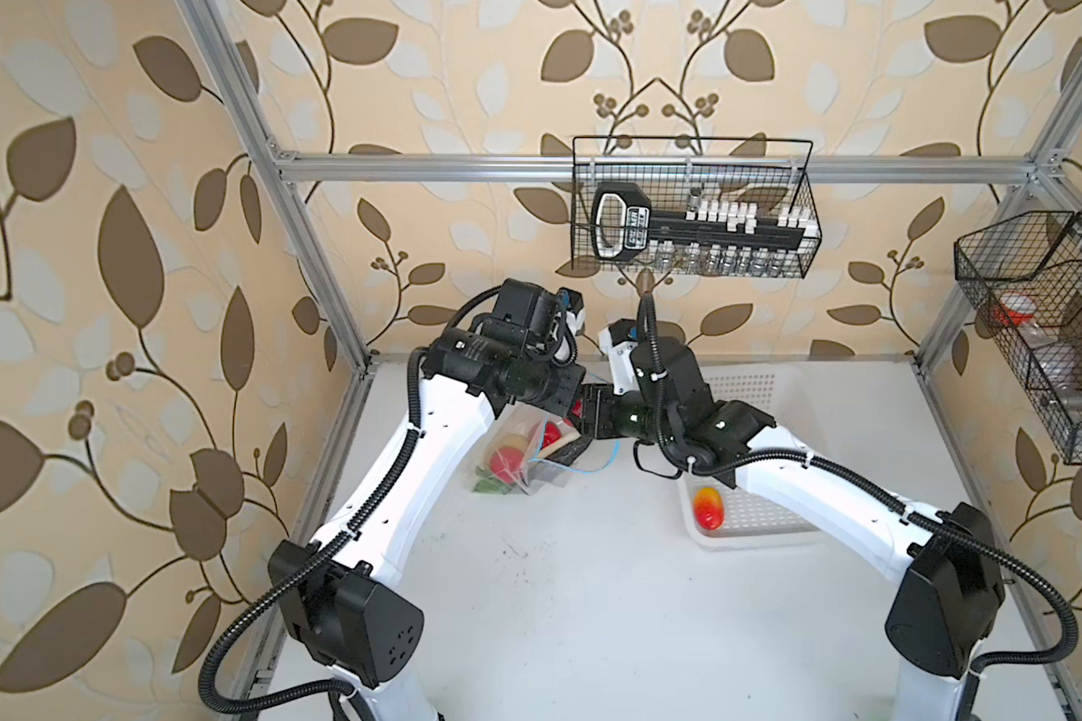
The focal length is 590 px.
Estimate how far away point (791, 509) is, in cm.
55.4
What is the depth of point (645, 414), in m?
0.641
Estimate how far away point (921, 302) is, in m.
1.151
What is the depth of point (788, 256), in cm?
87.6
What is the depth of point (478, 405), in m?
0.521
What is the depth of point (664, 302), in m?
1.152
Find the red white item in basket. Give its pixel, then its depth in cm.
(1017, 308), 81.8 cm
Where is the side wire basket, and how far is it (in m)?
(1075, 314), 0.820 m
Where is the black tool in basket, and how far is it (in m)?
(710, 238), 0.844 m
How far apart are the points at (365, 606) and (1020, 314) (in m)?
0.889
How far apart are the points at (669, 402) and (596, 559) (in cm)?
41.8
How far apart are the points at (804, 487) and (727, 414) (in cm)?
11.8
